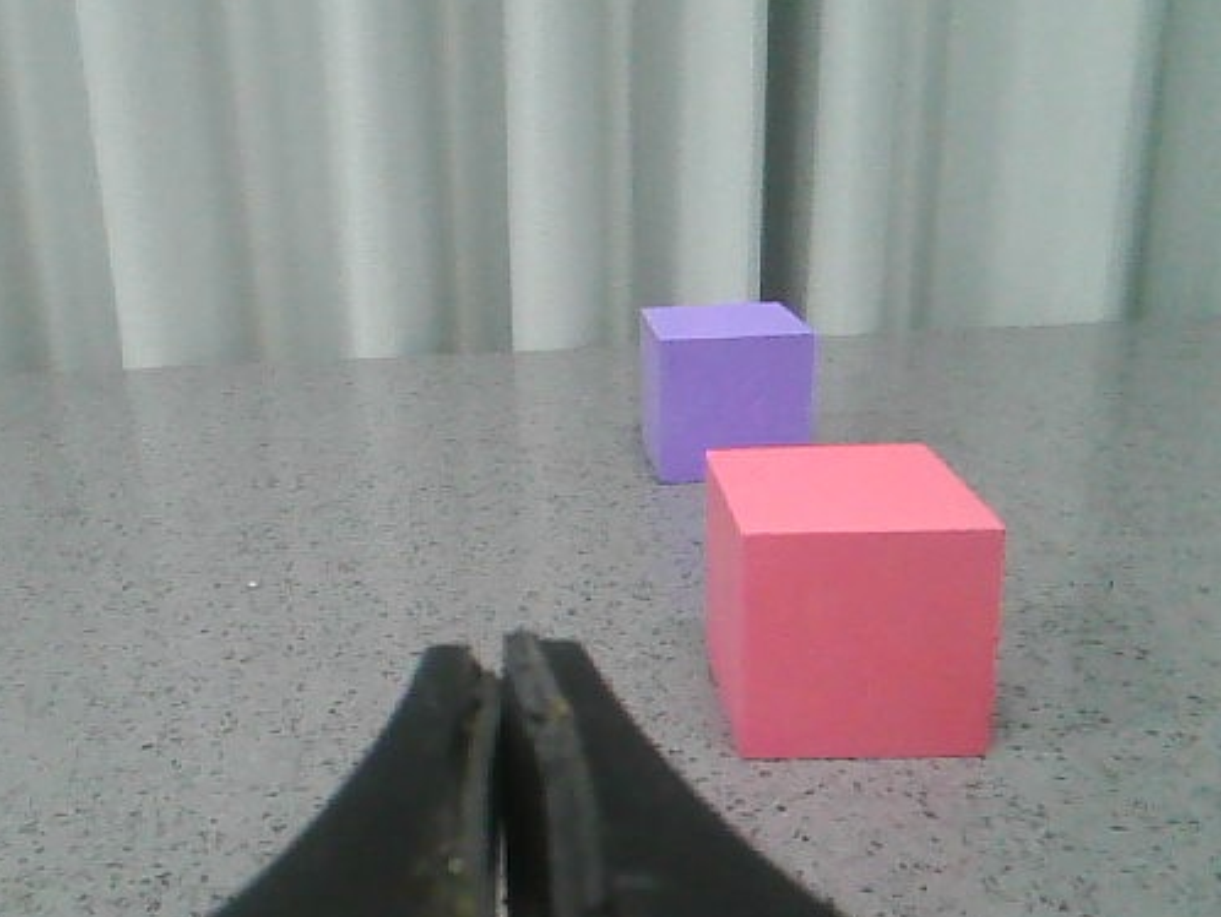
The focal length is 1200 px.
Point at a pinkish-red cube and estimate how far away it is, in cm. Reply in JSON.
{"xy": [852, 552], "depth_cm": 27.9}
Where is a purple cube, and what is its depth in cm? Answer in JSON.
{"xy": [726, 369], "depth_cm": 47.0}
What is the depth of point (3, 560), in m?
0.44
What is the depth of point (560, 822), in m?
0.09
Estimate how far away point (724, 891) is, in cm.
7.5
